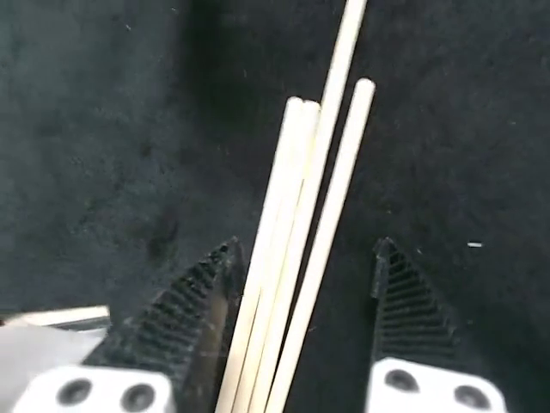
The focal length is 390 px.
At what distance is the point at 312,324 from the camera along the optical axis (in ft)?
0.45

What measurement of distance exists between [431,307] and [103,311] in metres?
0.12

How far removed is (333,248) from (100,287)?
95 mm

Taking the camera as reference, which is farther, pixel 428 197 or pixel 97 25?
pixel 97 25

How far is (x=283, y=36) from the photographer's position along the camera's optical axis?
145 mm

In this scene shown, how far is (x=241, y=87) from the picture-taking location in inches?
5.85

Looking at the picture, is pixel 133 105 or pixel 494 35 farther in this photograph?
pixel 133 105

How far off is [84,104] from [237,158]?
7.3 centimetres

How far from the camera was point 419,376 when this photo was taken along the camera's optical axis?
0.08m

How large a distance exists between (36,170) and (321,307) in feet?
0.44

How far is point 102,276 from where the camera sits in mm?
159

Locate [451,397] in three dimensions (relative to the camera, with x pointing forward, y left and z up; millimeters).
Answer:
(74, -34, -37)

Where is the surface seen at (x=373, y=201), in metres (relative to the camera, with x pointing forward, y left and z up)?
(0.134, -0.036, 0.000)

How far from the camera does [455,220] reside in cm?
12.7

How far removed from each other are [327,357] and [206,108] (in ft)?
0.33

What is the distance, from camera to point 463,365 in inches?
3.25

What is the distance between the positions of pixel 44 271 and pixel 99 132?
0.06 metres

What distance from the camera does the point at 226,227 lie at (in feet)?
0.48

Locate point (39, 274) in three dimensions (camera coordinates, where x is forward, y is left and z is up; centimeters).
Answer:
(16.7, 9.8, -3.1)

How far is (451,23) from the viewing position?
0.429 feet

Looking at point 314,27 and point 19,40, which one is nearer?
point 314,27
